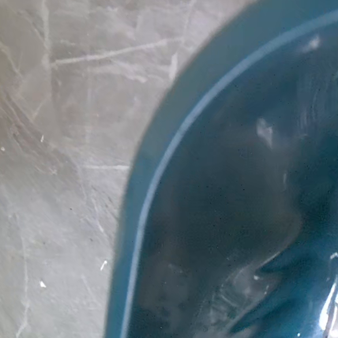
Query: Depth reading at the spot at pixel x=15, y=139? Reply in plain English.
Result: Roughly 224 millimetres from the viewpoint.
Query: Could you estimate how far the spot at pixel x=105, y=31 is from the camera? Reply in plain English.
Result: Around 169 millimetres.
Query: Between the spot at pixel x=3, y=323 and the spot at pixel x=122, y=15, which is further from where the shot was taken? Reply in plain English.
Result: The spot at pixel x=3, y=323 is further.
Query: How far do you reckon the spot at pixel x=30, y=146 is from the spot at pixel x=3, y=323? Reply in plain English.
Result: Looks like 117 millimetres.
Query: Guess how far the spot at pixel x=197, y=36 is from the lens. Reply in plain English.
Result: The camera is 139 millimetres from the spot at pixel x=197, y=36.
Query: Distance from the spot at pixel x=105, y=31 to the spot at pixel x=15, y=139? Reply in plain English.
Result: Just about 80 millimetres.
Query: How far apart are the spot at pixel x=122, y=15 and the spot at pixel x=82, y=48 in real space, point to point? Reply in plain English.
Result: Approximately 26 millimetres.
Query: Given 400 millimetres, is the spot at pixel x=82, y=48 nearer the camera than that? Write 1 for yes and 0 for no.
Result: 1
